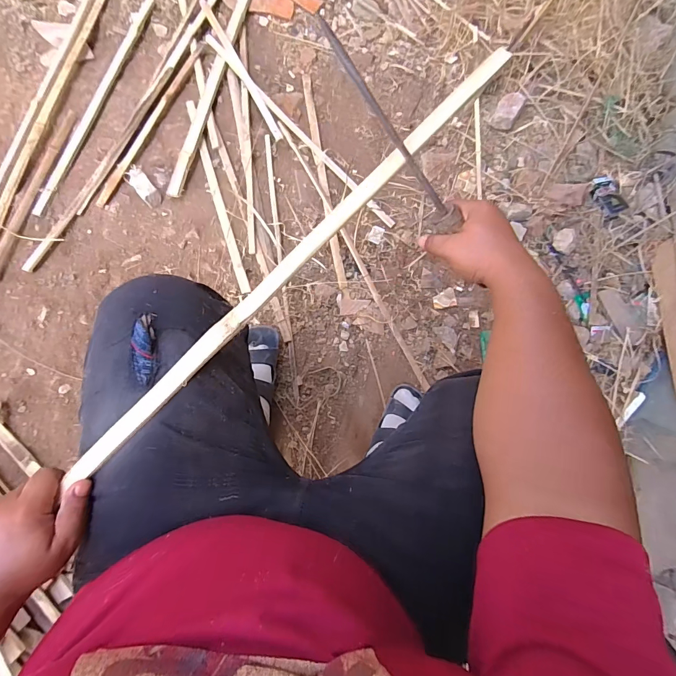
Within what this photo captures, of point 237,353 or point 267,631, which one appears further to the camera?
point 237,353

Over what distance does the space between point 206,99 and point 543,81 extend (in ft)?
3.17

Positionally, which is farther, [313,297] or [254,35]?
[254,35]

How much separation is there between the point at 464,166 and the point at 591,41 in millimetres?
546

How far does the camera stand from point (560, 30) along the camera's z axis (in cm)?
107.7

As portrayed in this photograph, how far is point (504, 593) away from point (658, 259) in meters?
1.02

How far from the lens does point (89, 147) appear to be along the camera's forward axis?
962 mm

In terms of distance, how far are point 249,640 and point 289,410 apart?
55.1 centimetres

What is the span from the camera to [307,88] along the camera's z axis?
1059mm

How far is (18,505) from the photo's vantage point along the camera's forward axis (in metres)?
0.35

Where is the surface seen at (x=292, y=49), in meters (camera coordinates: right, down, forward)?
(-0.134, -0.851, 1.098)

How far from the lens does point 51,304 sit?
83.7 centimetres

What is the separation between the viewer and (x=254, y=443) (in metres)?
0.44

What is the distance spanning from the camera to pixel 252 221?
897mm

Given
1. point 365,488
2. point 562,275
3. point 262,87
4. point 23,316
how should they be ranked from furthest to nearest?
1. point 262,87
2. point 562,275
3. point 23,316
4. point 365,488

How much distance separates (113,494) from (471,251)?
43.9cm

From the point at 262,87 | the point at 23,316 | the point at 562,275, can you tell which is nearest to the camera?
the point at 23,316

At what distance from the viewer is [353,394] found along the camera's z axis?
2.694 ft

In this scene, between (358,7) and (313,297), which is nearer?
(313,297)

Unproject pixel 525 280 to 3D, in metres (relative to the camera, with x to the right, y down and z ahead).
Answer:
(0.177, -0.055, 0.350)

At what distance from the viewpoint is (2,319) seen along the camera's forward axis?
2.703 feet

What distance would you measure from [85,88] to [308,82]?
609mm

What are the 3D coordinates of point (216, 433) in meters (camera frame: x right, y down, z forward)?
(-0.133, 0.105, 0.408)
